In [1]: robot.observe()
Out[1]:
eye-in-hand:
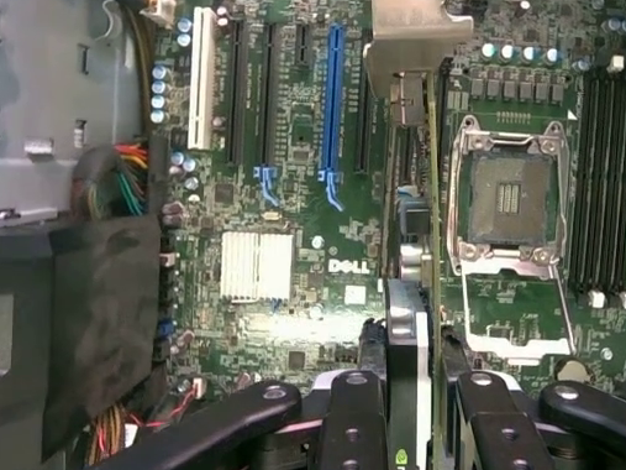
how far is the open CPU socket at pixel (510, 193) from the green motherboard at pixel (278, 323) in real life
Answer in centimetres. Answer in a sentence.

Measured point to point, the green motherboard at pixel (278, 323) and the open CPU socket at pixel (510, 193) are 17.3 centimetres apart.

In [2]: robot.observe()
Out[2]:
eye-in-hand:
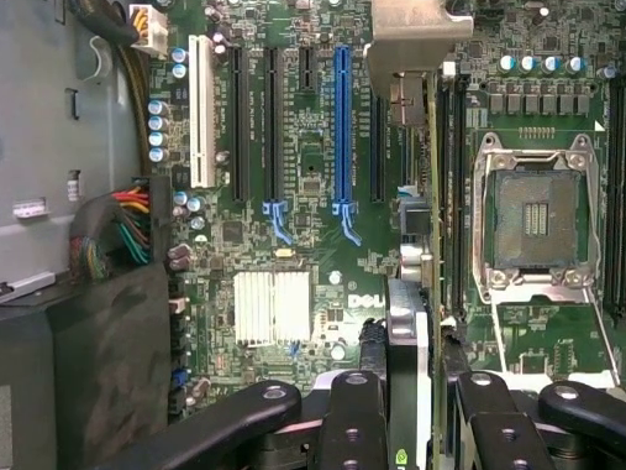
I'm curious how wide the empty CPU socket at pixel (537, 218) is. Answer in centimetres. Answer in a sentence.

The estimated width of the empty CPU socket at pixel (537, 218) is 7.4 centimetres.

